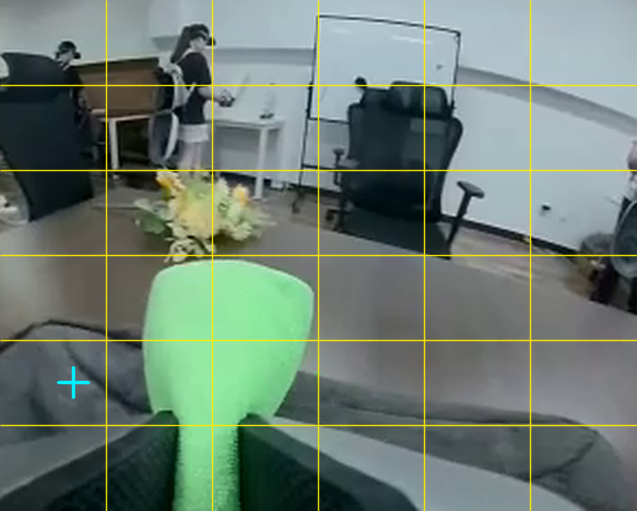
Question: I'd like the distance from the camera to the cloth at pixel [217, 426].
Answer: 0.1 m

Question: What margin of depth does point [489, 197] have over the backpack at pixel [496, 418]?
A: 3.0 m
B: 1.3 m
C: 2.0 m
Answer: A

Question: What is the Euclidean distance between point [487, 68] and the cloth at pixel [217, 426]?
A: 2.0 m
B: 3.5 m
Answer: B

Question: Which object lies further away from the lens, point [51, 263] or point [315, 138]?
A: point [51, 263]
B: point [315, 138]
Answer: B

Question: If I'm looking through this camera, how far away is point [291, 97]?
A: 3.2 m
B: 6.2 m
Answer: A

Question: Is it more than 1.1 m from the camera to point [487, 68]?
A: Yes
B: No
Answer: A

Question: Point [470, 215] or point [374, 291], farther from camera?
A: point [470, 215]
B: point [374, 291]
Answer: A

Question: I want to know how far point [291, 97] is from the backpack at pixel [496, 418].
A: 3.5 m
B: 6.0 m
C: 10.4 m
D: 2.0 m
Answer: A

